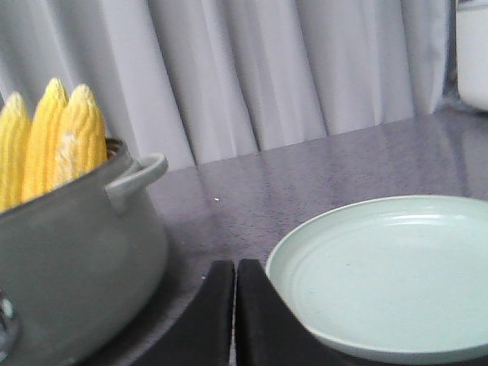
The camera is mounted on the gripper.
Q1. Placing a thin print of this photo face down on a lightbox and looking down through the paper, which side would the corn appear on: right or left? Answer in JSON.
A1. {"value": "right"}

Q2. Which border of the image, left or right, is farther from the corn? Answer in JSON.
A2. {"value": "right"}

Q3. Which side should I shove the green plate at (393, 279) from, right or left, so it slides out of the frame across the closer side edge? Answer in JSON.
A3. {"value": "left"}

